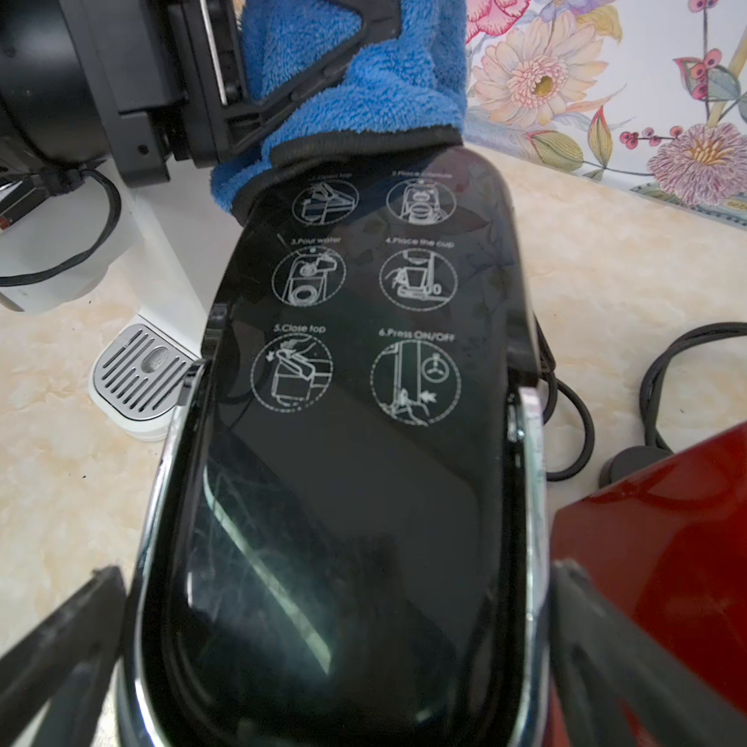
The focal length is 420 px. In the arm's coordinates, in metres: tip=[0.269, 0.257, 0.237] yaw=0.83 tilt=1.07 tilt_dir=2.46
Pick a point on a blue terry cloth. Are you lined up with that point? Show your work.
Blue terry cloth: pixel (398, 102)
Spot straight below the gripper: (367, 642)
Gap right in the image ≈ 0.024 m
Gap up in the image ≈ 0.138 m
Image right, in the arm's axes = (cos(yaw), sin(yaw)) = (cos(0.83), sin(0.83)) = (0.675, 0.738)
Image up, in the arm's axes = (-sin(yaw), cos(yaw)) = (-0.738, 0.675)
Move = gap right × image right + gap up × image up = 0.024 × (0.675, 0.738) + 0.138 × (-0.738, 0.675) = (-0.086, 0.111) m
Target = tip + move = (0.269, 0.257) + (-0.086, 0.111) = (0.183, 0.368) m
Distance to move = √((-0.086)² + 0.111²) = 0.140 m
Lined up (within 0.02 m)? 0.140 ≥ 0.02, so no
